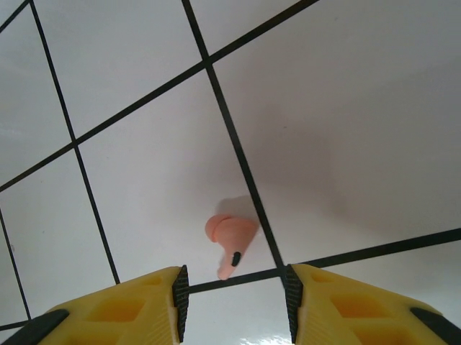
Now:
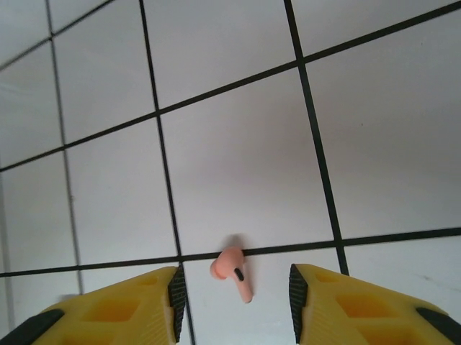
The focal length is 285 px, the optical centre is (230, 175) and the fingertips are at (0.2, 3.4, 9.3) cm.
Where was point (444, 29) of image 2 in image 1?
out of view
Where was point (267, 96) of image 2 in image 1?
[180, 107]
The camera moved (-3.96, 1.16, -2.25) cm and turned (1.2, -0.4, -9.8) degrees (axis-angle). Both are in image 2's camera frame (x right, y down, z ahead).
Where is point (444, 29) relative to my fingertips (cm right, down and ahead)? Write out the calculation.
Same point in image 1: out of view, so can't triangulate
Estimated depth ≈ 12.9 cm
Right of the camera = (x - centre x) * depth / focal length = (444 - 230) * 12.9 / 285 = 9.7 cm
Down from the camera = (y - centre y) * depth / focal length = (29 - 175) * 12.9 / 285 = -6.6 cm
From the fingertips = (right, down, depth) - fingertips = (9.7, -6.6, 12.9) - (0.2, 3.4, 9.3) = (9.5, -10.0, 3.6) cm
Would closing now pinch that exact spot? no
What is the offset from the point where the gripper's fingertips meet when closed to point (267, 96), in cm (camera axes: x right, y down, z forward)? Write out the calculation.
Same point in image 1: (180, 107)
Lens distortion: small
Corrected for the turn = (180, 107) rotated by (-1.2, 0.4, 9.8) degrees = (194, 106)
Disparity in x = 194 - 267 = -73 px
Pixels from centre = 194 - 230 = -36 px
Depth = (focal length * move right - pixels from centre * move ahead) / disparity = (285 * (-3.96) - (-36) * (-2.25)) / (-73) = (-1128.6 - 81) / (-73) = -1209.6 / (-73) = 16.6 cm
Right of the camera = (x - centre x) * depth / focal length = (267 - 230) * 16.6 / 285 = 2.2 cm
Down from the camera = (y - centre y) * depth / focal length = (96 - 175) * 16.6 / 285 = -4.6 cm
From the fingertips = (right, down, depth) - fingertips = (2.2, -4.6, 16.6) - (0.2, 3.4, 9.3) = (2.0, -8.0, 7.3) cm
Would closing now pinch that exact spot? no
